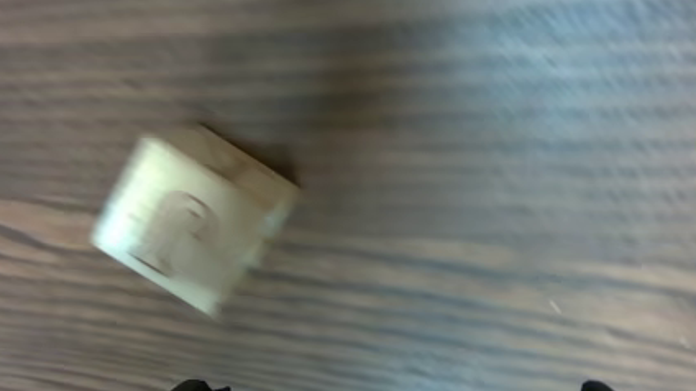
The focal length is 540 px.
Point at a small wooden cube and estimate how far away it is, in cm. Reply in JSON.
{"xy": [199, 207], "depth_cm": 11.5}
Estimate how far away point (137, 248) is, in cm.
11.7
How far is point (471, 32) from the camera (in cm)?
13.1
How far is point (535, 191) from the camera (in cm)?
13.9
